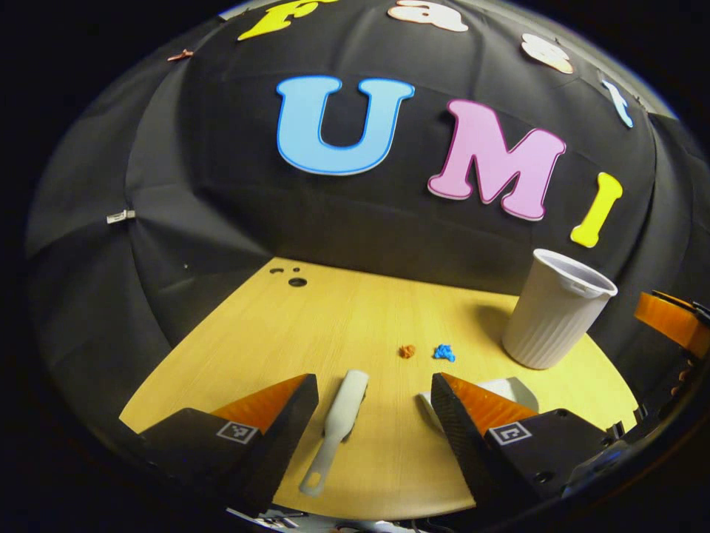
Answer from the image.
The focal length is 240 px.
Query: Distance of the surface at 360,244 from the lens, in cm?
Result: Estimated at 66.4cm.
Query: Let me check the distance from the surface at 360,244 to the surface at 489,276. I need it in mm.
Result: The distance is about 415mm.
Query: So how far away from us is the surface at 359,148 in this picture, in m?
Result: I'd say 0.484m.
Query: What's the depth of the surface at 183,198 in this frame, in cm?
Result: 56.2cm from the camera.
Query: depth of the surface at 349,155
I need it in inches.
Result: It's 19.5in away.
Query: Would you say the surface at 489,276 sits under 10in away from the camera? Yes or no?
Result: No
